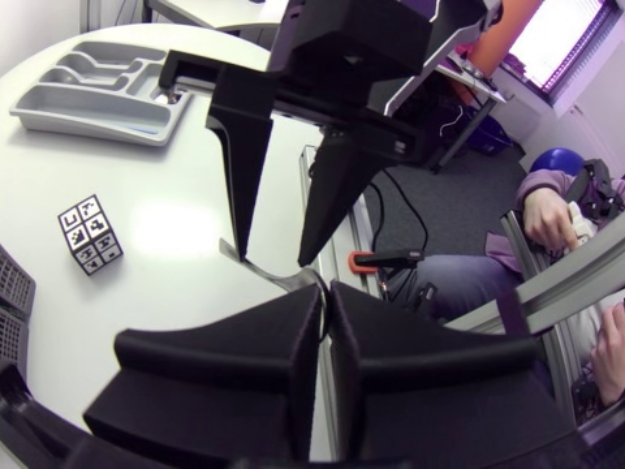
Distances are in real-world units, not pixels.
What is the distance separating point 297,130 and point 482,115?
1.49 m

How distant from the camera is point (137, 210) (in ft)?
1.18

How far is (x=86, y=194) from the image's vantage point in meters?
0.34

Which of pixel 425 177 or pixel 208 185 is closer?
pixel 208 185

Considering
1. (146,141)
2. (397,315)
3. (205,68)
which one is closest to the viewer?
(397,315)

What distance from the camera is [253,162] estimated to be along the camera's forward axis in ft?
0.44

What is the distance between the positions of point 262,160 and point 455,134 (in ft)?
6.51

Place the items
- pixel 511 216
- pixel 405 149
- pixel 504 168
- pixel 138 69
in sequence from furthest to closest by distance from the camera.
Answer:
1. pixel 504 168
2. pixel 511 216
3. pixel 138 69
4. pixel 405 149

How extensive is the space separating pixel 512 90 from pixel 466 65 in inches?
57.03

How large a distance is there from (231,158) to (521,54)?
3555mm

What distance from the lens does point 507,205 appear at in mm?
2101

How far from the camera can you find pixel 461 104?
1601 millimetres

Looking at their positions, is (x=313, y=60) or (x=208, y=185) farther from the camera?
(x=208, y=185)

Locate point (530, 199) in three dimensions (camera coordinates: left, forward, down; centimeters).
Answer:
(-40.0, 43.3, -5.6)

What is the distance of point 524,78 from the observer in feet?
7.35

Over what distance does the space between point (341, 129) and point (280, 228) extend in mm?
279

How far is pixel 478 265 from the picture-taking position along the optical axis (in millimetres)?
668

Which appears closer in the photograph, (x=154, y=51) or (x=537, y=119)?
(x=154, y=51)

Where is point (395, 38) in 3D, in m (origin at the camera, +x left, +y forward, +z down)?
(-0.031, 0.091, -0.074)

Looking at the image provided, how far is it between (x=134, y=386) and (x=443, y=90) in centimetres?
200.5

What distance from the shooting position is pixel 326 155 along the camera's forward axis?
0.533 ft

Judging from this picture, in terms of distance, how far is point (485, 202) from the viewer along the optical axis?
1.97 metres

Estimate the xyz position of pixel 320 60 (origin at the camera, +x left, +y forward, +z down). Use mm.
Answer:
(-3, 124, -83)
